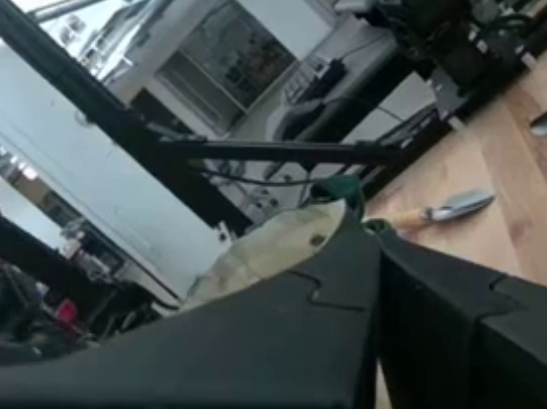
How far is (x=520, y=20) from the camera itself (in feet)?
2.42

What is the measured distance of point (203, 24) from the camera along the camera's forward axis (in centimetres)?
472.2

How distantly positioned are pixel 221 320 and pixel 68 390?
0.02 metres

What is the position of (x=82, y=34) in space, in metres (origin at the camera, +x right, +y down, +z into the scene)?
(-1.323, -1.187, 4.518)

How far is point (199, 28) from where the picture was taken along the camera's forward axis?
15.498 ft

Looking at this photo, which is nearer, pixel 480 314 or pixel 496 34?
pixel 480 314

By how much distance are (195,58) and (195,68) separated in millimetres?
73

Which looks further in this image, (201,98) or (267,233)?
(201,98)

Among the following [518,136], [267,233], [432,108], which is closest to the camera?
[267,233]

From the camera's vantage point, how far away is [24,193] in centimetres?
415.2

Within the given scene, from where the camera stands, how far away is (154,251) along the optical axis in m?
4.08

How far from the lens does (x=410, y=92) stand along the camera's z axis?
103.5cm

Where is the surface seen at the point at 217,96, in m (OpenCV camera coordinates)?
(-0.408, -0.810, 4.813)

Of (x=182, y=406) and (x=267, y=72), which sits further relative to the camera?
(x=267, y=72)

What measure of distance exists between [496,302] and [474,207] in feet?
1.71

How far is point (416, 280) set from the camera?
0.264 feet

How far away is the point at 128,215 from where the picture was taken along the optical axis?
157.63 inches

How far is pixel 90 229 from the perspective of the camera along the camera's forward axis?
159.69 inches

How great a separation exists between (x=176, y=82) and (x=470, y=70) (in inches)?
165.75

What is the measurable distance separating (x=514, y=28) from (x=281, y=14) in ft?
13.71

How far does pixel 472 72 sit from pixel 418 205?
17.9 cm

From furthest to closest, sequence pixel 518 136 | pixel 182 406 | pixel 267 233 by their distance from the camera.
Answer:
pixel 518 136 → pixel 267 233 → pixel 182 406

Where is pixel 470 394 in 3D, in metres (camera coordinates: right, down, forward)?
(0.021, 0.020, 0.068)
